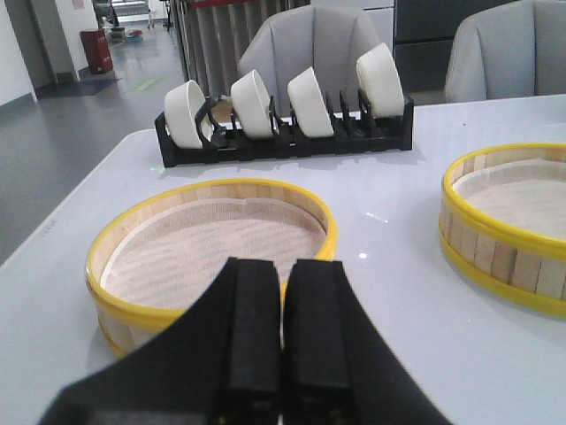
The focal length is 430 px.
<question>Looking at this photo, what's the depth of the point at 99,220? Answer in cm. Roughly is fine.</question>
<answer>57 centimeters</answer>
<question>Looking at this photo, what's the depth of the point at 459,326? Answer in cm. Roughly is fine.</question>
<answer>35 centimeters</answer>
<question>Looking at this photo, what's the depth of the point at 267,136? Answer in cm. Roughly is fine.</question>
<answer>71 centimeters</answer>
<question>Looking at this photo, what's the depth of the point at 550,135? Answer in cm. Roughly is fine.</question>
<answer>69 centimeters</answer>
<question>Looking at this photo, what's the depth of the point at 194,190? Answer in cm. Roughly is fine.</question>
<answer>49 centimeters</answer>
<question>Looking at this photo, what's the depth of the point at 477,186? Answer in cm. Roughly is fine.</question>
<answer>49 centimeters</answer>
